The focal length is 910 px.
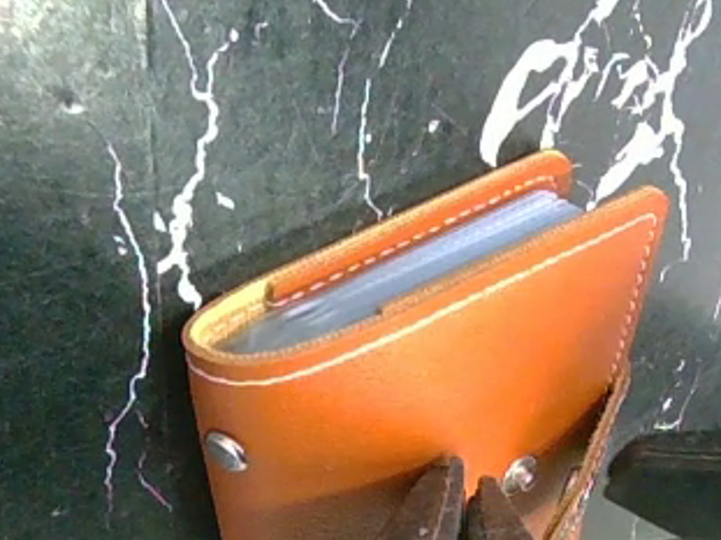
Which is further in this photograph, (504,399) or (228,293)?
(504,399)

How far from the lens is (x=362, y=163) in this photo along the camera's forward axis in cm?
12.3

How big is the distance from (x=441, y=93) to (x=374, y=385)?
41mm

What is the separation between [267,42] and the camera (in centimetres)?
10.5

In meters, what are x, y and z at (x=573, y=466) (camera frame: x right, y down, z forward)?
(0.041, 0.038, 0.170)

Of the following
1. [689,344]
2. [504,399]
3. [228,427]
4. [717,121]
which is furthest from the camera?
[689,344]

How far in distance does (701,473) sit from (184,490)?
91 mm

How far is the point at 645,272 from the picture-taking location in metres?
0.148

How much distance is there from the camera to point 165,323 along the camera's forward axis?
0.115 metres

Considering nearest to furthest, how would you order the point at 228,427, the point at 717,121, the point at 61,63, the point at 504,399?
the point at 61,63, the point at 228,427, the point at 504,399, the point at 717,121

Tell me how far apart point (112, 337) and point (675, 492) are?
108 millimetres

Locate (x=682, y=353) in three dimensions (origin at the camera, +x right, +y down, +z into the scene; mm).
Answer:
(85, 22, 232)

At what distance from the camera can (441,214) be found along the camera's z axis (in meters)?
0.134

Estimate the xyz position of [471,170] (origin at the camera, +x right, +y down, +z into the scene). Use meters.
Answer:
(0.017, -0.015, 0.138)

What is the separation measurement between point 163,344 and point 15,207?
0.090 feet

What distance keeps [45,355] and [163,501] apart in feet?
0.112

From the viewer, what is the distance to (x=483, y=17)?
0.124 m

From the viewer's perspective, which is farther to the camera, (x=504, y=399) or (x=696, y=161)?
(x=696, y=161)

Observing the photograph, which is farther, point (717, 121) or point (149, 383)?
point (717, 121)

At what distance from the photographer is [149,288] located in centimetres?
11.1

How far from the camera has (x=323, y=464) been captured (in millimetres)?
123

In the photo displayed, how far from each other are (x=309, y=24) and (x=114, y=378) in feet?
0.157

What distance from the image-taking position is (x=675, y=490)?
0.533 feet
